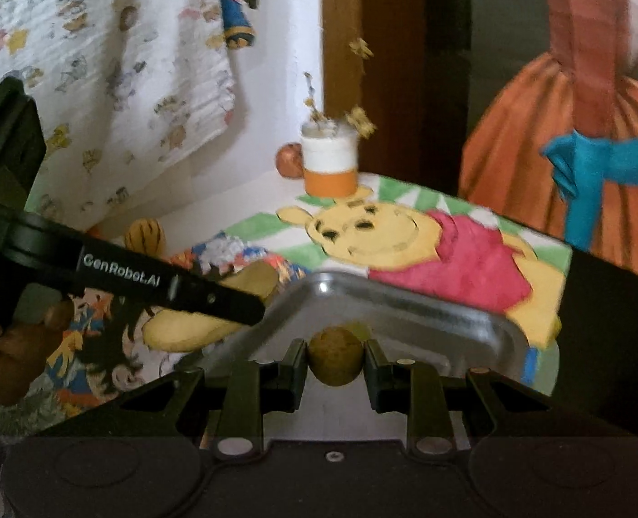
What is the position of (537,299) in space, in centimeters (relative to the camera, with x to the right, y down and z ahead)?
(21.7, 3.9, 28.6)

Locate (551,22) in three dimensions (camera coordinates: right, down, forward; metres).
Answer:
(0.391, -0.413, 0.371)

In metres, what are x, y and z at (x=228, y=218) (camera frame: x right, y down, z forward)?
(-0.124, -0.055, 0.455)

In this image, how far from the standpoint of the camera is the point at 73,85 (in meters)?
0.28

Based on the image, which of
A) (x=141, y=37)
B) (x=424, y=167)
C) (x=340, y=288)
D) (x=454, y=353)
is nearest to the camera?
(x=454, y=353)

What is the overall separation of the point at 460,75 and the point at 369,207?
0.36 metres

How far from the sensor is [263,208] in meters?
0.48

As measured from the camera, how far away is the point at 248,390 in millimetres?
79

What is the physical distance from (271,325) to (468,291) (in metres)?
0.19

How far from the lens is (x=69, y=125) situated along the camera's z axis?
0.986 ft

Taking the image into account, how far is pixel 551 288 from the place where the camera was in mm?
297

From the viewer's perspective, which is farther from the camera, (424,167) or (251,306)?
(424,167)

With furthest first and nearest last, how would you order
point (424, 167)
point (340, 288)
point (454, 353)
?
point (424, 167) > point (340, 288) > point (454, 353)

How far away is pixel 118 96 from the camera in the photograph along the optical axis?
1.141ft

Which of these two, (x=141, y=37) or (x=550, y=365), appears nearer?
(x=141, y=37)

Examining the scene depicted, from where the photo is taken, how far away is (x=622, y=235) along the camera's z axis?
1.444ft

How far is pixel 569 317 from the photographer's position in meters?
0.59

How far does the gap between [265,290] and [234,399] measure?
0.14 metres

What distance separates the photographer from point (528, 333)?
0.824ft

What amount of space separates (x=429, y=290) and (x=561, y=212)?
0.43 meters

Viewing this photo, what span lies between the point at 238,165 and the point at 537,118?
541 mm

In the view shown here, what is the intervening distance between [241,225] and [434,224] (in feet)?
0.81

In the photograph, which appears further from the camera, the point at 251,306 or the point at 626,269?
the point at 626,269
